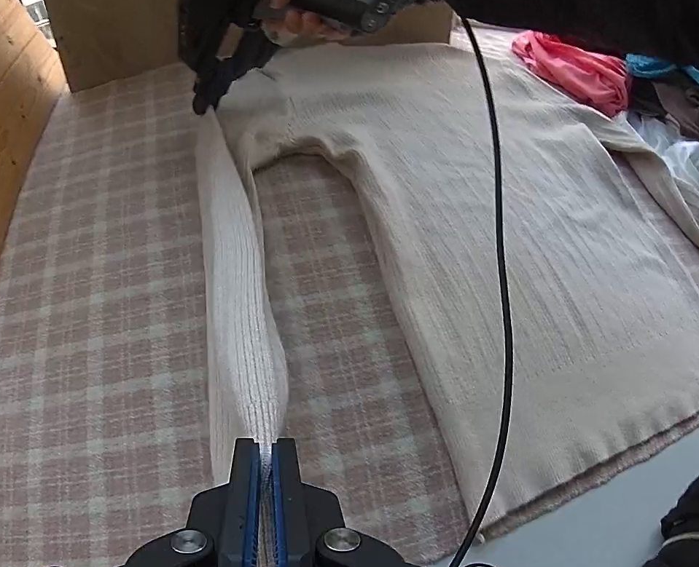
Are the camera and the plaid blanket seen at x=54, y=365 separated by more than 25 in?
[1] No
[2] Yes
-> [1] No
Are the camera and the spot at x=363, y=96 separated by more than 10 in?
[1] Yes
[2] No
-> [1] Yes
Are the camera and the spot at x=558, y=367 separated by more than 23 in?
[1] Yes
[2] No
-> [2] No
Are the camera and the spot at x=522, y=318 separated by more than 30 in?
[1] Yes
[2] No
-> [2] No
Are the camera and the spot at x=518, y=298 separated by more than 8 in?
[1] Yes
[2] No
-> [1] Yes
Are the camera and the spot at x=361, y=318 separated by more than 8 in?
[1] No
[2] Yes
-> [2] Yes
